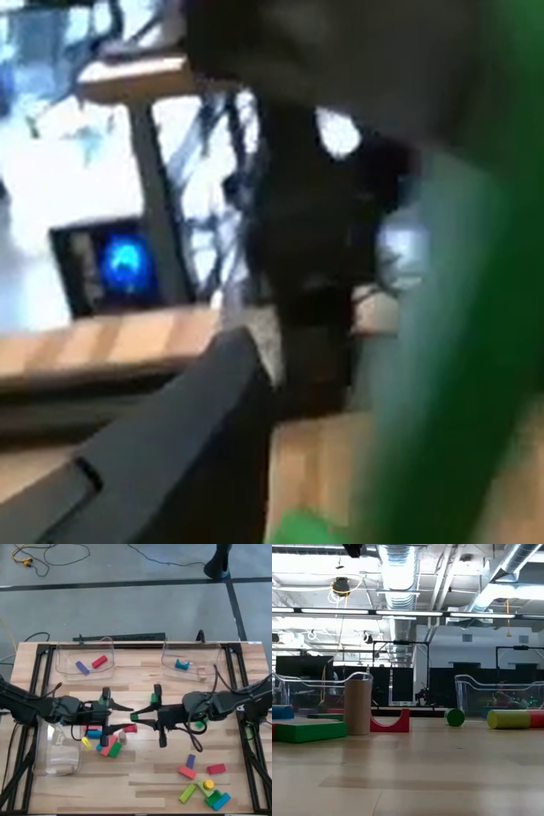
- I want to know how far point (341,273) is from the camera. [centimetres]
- 59.2cm
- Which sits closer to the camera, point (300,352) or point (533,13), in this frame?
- point (533,13)
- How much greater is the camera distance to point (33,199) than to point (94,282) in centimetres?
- 165.1cm
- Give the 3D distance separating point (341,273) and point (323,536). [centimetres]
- 17.3cm
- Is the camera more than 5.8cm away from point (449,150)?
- yep
